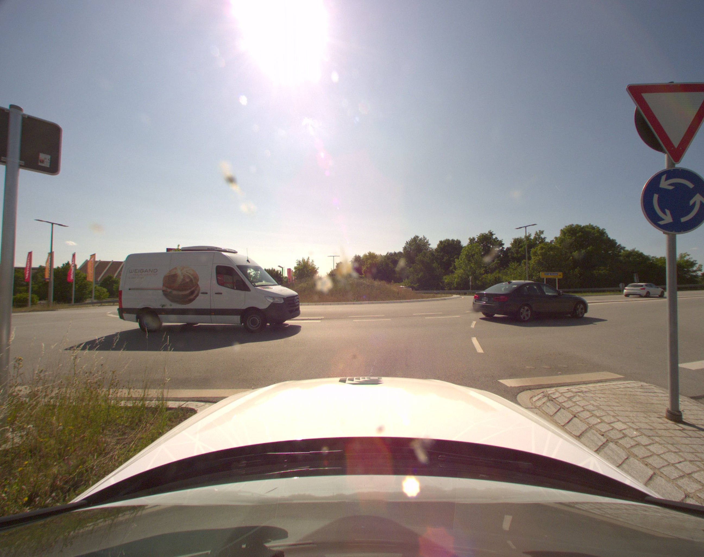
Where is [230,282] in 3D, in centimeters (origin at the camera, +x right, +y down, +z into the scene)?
(-384, 17, 803)

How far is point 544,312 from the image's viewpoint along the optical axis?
9.66 meters

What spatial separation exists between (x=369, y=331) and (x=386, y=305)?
27.7ft

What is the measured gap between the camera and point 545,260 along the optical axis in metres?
44.1

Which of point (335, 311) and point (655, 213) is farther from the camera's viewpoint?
point (335, 311)

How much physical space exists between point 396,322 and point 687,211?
748 centimetres

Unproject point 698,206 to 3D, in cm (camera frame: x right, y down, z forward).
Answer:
(313, -64, 242)

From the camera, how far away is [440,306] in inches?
592

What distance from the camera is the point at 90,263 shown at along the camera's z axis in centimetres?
3907

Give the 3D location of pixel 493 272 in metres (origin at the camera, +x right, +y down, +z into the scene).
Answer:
(29.30, -0.85, 56.59)

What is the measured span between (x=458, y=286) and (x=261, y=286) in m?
42.9

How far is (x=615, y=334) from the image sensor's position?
272 inches

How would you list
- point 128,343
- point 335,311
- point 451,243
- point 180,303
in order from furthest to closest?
point 451,243, point 335,311, point 180,303, point 128,343

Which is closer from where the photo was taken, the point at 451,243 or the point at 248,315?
the point at 248,315

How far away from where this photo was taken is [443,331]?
25.0 feet

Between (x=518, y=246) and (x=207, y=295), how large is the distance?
6285 centimetres

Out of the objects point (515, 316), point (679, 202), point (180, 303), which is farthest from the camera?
point (515, 316)

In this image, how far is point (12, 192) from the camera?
231cm

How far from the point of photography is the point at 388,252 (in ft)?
256

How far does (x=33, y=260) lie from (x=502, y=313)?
55393mm

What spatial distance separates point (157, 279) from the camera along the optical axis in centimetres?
854

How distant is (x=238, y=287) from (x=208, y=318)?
4.64 feet
